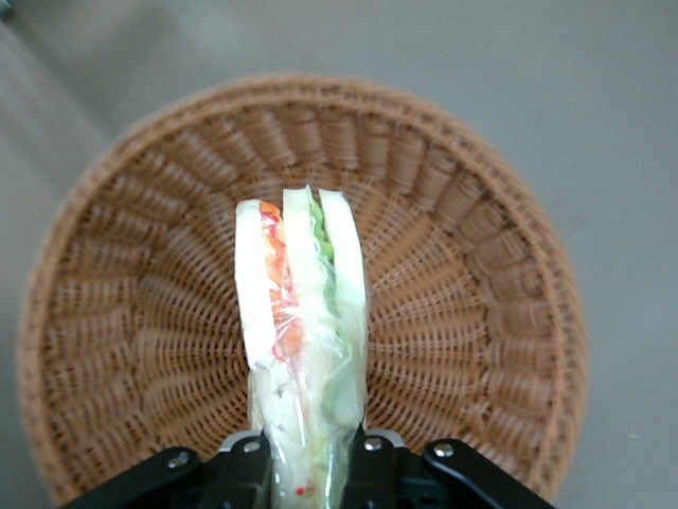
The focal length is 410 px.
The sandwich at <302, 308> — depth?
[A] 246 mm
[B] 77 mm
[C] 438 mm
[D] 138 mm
D
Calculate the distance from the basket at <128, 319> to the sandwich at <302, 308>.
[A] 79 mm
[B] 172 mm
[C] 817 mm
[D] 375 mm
B
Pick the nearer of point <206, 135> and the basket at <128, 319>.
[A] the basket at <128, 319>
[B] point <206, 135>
B
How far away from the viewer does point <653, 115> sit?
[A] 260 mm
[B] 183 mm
A
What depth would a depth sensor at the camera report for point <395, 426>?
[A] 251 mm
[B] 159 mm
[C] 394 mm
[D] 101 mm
A
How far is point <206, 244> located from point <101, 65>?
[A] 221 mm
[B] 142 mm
B
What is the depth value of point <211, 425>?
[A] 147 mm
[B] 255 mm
B
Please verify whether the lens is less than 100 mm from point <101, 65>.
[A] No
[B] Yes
A
